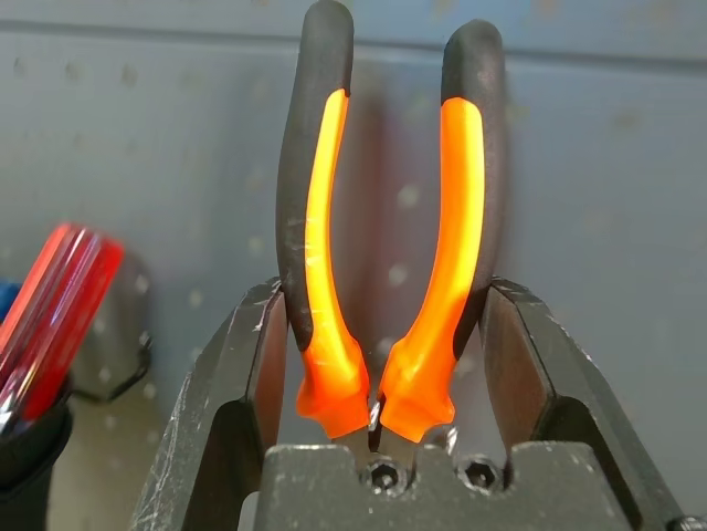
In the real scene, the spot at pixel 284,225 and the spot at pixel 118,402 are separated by 14.1 cm, point to point.
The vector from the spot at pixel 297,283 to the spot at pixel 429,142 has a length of 5.7 cm.
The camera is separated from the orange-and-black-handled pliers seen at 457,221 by 11.4 cm.
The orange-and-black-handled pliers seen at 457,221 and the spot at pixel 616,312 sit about 5.5 cm from each other.
